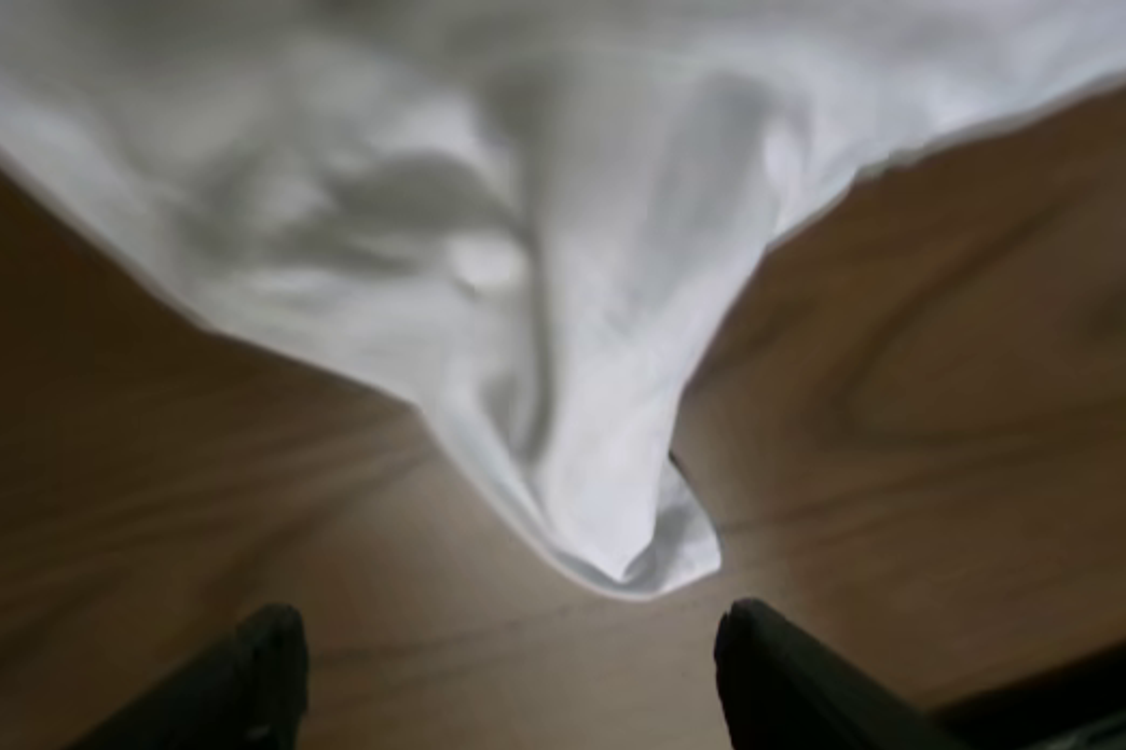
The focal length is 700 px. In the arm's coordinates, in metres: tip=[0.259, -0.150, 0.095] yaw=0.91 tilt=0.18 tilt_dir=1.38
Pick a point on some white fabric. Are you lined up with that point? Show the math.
White fabric: at (458, 195)
Spot straight below the gripper: (453, 374)
Error right in the image ≈ 0.002 m
Error up in the image ≈ 0.048 m
Image right, in the arm's axes = (cos(yaw), sin(yaw)) = (cos(0.91), sin(0.91)) = (0.614, 0.790)
Image up, in the arm's axes = (-sin(yaw), cos(yaw)) = (-0.790, 0.614)
Move = error right × image right + error up × image up = 0.002 × (0.614, 0.790) + 0.048 × (-0.790, 0.614) = (-0.037, 0.031) m
New position = tip + move = (0.259, -0.150) + (-0.037, 0.031) = (0.222, -0.119) m
Distance to move = √((-0.037)² + 0.031²) = 0.048 m
Lined up (within 0.02 m)? 0.048 ≥ 0.02, so no
